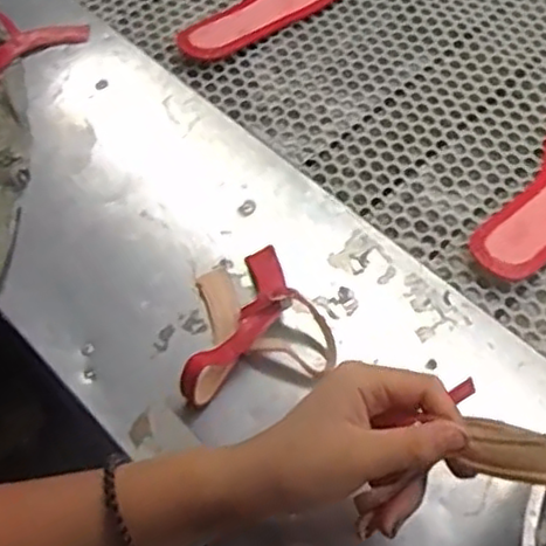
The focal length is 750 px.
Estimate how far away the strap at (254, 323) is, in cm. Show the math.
Edge pixels: (179, 382), (334, 339)
Physical size: about 11.0 cm
Size in the image = sqrt((334 - 179)^2 + (382 - 339)^2) = 161 px
Depth = focal length * physical size / size in the image = 750 * 11.0 / 161 = 51.2 cm
